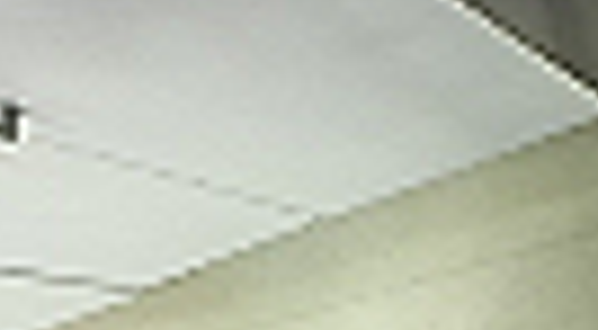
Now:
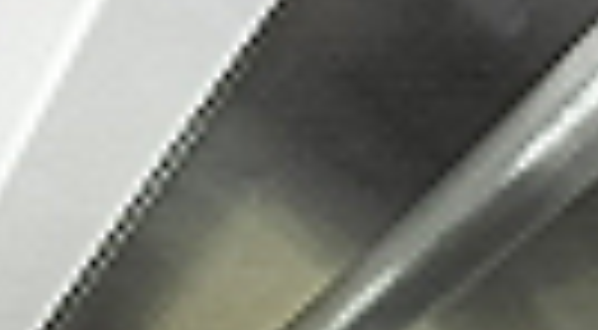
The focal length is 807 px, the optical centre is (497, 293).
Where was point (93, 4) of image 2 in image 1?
out of view
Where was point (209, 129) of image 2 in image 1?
out of view
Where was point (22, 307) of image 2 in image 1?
out of view
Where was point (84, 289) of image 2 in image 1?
out of view
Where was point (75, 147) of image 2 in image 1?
out of view
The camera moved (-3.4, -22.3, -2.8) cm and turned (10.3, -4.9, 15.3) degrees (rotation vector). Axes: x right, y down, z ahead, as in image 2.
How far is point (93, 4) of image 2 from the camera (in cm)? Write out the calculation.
Same point in image 1: out of view, so can't triangulate
Depth by eye ≈ 17.3 cm
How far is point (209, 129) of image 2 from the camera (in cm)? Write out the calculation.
Same point in image 1: out of view, so can't triangulate
Depth by eye ≈ 22.1 cm
